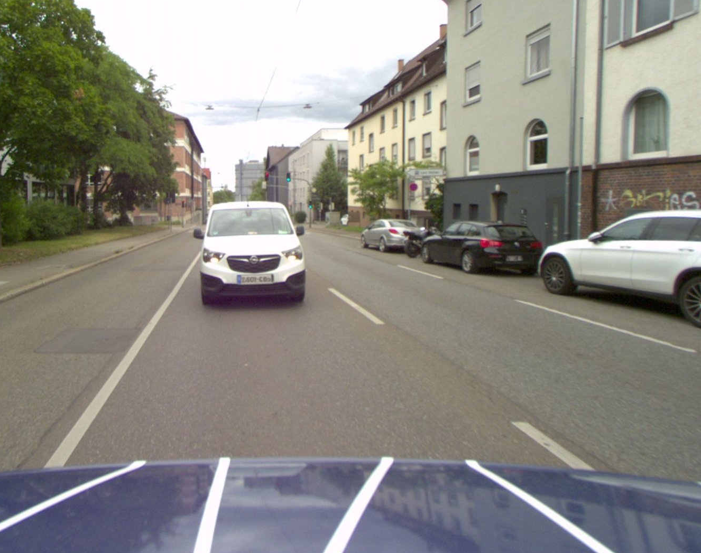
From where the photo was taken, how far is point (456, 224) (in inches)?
954

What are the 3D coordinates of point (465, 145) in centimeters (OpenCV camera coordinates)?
(473, -592, 2301)

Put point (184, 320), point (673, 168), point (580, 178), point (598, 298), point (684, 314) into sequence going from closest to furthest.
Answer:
point (184, 320)
point (684, 314)
point (598, 298)
point (673, 168)
point (580, 178)

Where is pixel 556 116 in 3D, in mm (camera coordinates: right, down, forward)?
(6227, -5208, 17178)

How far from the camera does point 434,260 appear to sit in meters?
16.0

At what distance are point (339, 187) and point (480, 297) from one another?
202 feet

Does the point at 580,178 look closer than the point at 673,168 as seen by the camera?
No

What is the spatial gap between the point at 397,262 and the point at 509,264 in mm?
4815

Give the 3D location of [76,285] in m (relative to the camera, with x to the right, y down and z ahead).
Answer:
(-6.69, 0.30, 10.59)

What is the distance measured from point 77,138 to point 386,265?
10.4 meters

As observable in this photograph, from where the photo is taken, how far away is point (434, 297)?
10.4 m

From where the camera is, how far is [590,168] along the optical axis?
1587cm

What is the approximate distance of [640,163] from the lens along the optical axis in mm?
14368

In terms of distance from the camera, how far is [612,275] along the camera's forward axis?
9.46 meters

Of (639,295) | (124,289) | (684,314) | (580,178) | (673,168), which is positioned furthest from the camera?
(580,178)

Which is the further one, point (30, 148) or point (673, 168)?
point (673, 168)

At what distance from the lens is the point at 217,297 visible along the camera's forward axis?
7381 mm

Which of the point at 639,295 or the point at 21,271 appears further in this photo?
the point at 21,271

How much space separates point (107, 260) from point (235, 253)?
10.2m

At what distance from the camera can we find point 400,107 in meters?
38.9

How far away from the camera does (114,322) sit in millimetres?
7117

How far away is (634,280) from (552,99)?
10320 millimetres

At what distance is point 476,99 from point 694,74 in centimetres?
1008
